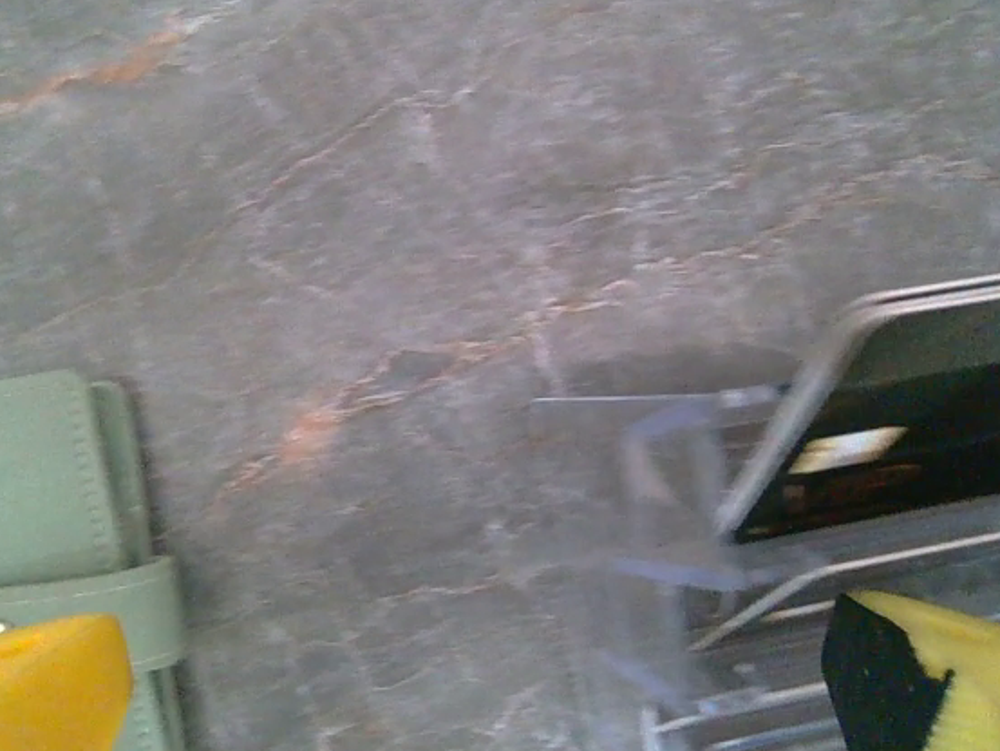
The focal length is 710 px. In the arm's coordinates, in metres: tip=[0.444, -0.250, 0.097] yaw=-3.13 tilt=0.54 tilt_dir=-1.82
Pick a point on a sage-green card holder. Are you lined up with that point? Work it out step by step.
Sage-green card holder: at (22, 505)
Spot straight below the gripper: (428, 532)
Gap right in the image ≈ -0.086 m
Gap up in the image ≈ 0.012 m
Image right, in the arm's axes = (cos(yaw), sin(yaw)) = (cos(-3.13), sin(-3.13)) = (-1.000, -0.012)
Image up, in the arm's axes = (-sin(yaw), cos(yaw)) = (0.012, -1.000)
Move = gap right · image right + gap up · image up = -0.086 · (-1.000, -0.012) + 0.012 · (0.012, -1.000) = (0.086, -0.011) m
Goal = tip + move = (0.444, -0.250) + (0.086, -0.011) = (0.530, -0.261) m
Length of the move = √(0.086² + (-0.011)²) = 0.087 m
Lined up (within 0.02 m)? 0.087 ≥ 0.02, so no
